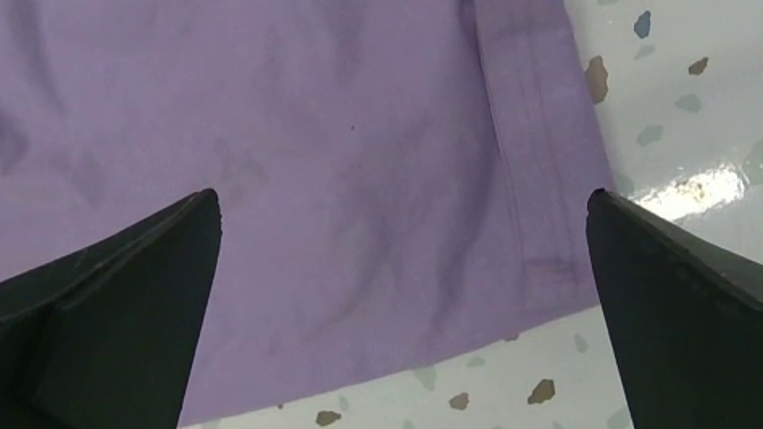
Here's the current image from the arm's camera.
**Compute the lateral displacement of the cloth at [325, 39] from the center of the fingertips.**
Looks like 3.7 cm to the left.

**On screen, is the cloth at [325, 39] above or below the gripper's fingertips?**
The cloth at [325, 39] appears above the gripper's fingertips in the photo.

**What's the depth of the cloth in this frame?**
Roughly 28.9 cm from the viewpoint.

